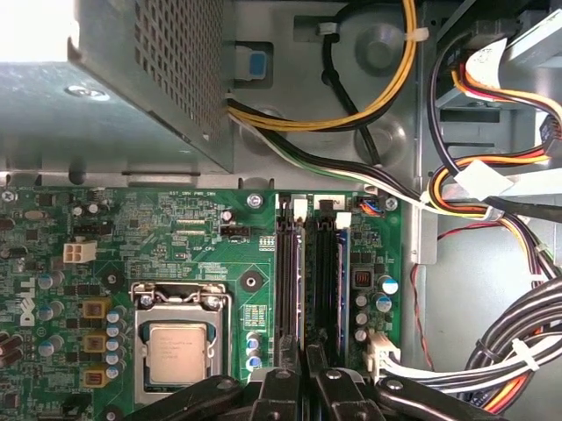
(1) How far does the camera sit from the square metal-lidded processor at (176, 352)?
Solution: The picture puts the square metal-lidded processor at (176, 352) at a depth of 181 mm.
(2) How far away does the point at (392, 65) sit from the point where this was shot?
Solution: The z-distance from the camera to the point at (392, 65) is 195 mm.
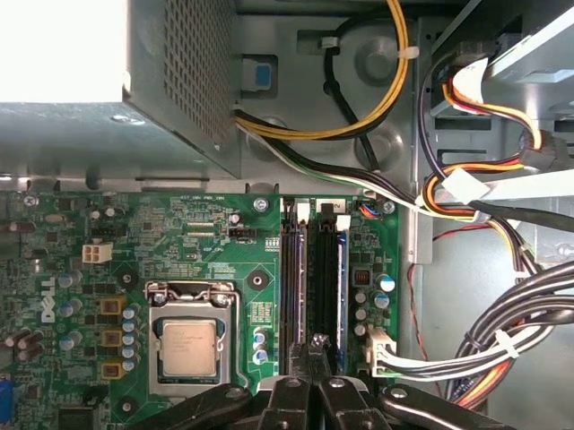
(3) How far does the camera sit from the point at (475, 337)?
Solution: The picture puts the point at (475, 337) at a depth of 160 mm.
(4) How far away does the motherboard at (198, 243) sit from the point where this was shot?
Solution: The z-distance from the camera to the motherboard at (198, 243) is 203 mm.
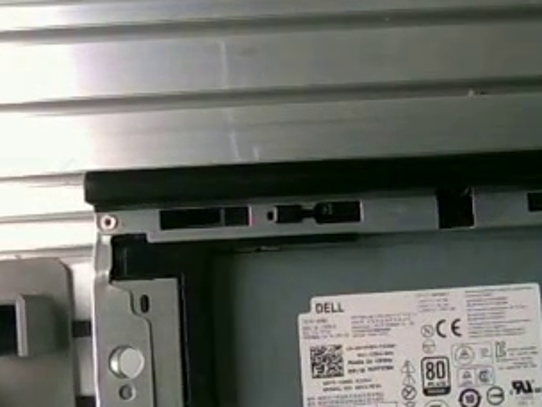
(5) How far does the camera sit from the point at (371, 213)?
Solution: The picture puts the point at (371, 213) at a depth of 213 mm.
(6) How far away does the point at (318, 197) sit from the point where this was shot?
Solution: The z-distance from the camera to the point at (318, 197) is 213 mm.
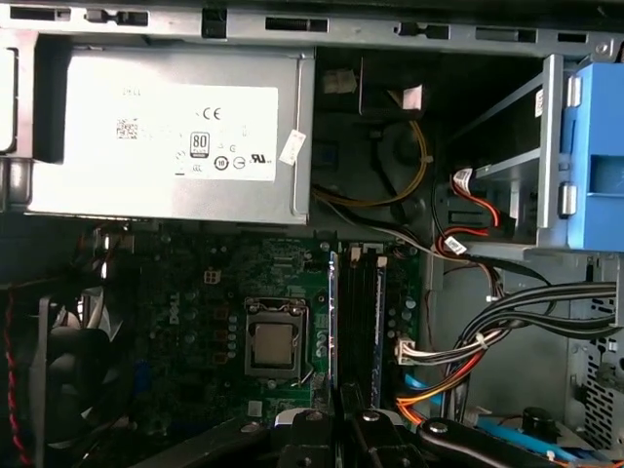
(7) How far does the camera sit from the point at (327, 158)?
Solution: The picture puts the point at (327, 158) at a depth of 328 mm.
(8) How far away does the motherboard at (194, 313) sit from the point where this was shot?
Solution: The z-distance from the camera to the motherboard at (194, 313) is 314 mm.
